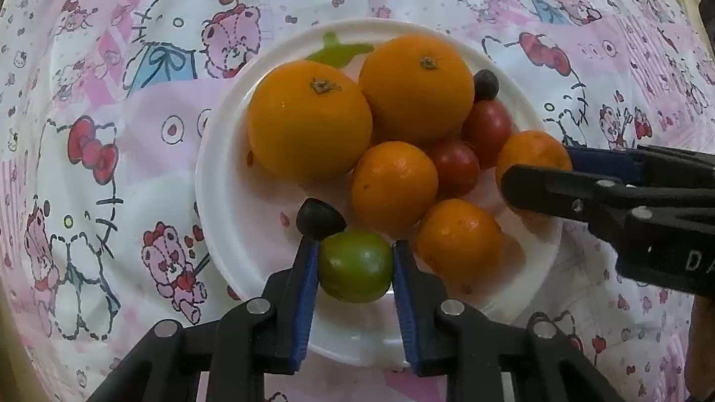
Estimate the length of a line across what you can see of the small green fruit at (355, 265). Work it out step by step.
True size ≈ 2.9 cm
Endpoints: (354, 303), (357, 228)
Apparent size = √((357 − 354)² + (303 − 228)²) = 75 px
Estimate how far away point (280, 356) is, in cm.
6.3
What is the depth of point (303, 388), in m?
0.12
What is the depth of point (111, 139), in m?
0.14
